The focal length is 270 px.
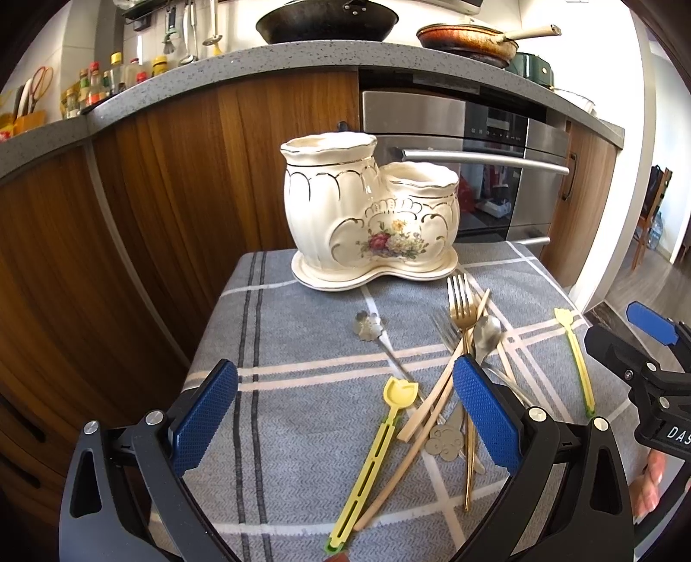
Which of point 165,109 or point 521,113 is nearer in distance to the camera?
point 165,109

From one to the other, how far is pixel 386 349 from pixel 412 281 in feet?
0.317

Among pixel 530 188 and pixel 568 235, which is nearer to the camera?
pixel 530 188

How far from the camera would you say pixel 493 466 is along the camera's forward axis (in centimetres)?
13.2

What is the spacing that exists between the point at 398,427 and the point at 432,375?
55 millimetres

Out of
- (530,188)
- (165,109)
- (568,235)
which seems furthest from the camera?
(568,235)

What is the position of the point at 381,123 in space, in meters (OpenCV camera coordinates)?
(0.059, -0.265, 0.376)

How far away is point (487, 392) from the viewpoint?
0.079 meters

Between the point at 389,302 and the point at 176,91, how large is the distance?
404mm

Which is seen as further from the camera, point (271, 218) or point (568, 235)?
point (568, 235)

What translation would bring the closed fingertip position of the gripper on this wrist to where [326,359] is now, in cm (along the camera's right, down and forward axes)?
(-1.6, 2.7, 8.8)

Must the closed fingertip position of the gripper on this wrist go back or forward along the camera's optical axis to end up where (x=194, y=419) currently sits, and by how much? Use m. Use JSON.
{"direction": "back", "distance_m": 0.062}

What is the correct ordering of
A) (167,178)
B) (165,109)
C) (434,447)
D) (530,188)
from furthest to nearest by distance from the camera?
(530,188) > (167,178) > (165,109) > (434,447)

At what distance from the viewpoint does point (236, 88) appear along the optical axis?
28.6 cm

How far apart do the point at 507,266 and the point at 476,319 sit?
13.2 centimetres

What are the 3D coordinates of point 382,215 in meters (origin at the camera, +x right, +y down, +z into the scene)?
(0.033, -0.062, 0.227)

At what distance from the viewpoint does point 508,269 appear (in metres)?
0.303

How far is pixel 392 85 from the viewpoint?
42.6 cm

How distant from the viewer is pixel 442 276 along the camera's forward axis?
0.265 meters

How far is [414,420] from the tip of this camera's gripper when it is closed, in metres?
0.084

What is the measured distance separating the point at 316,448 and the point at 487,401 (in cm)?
12.7

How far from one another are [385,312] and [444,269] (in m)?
0.081

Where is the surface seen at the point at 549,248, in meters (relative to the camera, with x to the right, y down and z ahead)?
(0.664, -0.121, 0.678)

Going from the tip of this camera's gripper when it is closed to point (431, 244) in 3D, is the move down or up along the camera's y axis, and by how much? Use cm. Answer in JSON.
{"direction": "up", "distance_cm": 7.3}

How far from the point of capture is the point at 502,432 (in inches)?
2.50

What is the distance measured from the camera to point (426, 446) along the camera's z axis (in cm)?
15.2

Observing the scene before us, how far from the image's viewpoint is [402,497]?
12.6 centimetres
